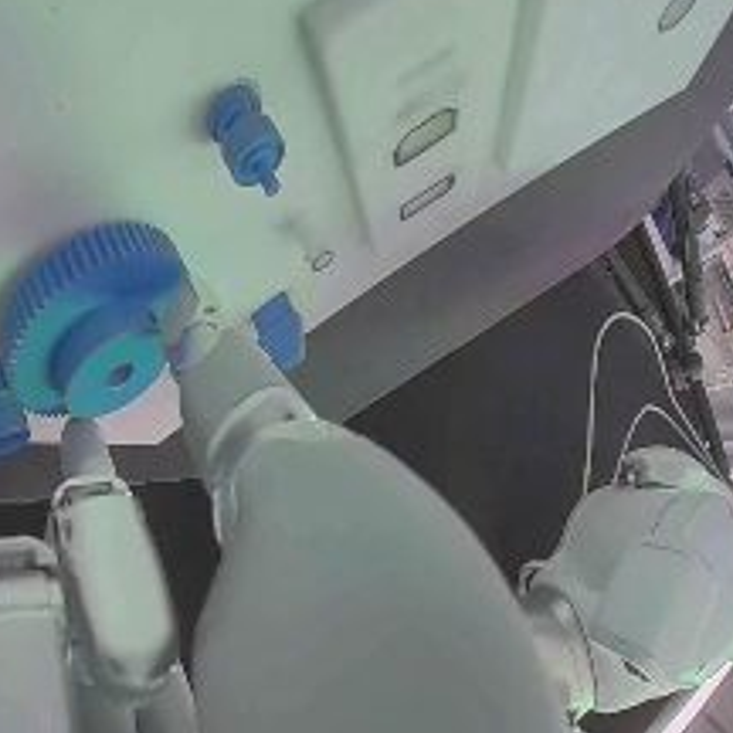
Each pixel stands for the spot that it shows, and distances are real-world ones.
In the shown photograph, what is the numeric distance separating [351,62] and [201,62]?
0.119 feet

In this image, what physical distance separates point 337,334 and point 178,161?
0.676 ft

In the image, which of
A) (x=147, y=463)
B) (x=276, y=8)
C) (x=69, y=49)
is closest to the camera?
(x=69, y=49)

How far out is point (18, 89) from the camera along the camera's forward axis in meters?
0.064

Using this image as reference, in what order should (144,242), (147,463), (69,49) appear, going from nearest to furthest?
(69,49)
(144,242)
(147,463)

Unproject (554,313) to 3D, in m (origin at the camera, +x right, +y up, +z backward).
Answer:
(0.287, 0.071, -0.696)

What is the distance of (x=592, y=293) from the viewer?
2.270 feet

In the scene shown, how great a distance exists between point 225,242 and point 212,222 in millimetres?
14

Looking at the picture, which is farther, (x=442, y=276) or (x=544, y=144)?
(x=442, y=276)

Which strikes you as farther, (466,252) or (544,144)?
(466,252)

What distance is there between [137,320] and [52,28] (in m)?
0.067

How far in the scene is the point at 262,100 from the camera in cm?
11.1

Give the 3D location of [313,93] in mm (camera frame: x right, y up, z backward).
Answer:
(-11, 59, -119)

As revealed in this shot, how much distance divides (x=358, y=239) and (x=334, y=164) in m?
0.058

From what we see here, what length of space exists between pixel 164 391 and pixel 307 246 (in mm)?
114

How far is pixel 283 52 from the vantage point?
10.1 centimetres

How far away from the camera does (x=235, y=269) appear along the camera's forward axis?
170 mm

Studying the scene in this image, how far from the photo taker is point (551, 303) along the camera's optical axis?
2.276 feet

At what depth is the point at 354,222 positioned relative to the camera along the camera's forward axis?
0.627 ft

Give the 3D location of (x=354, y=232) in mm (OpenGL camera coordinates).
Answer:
(-4, 46, -201)

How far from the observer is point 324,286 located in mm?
231

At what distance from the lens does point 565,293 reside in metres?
0.690
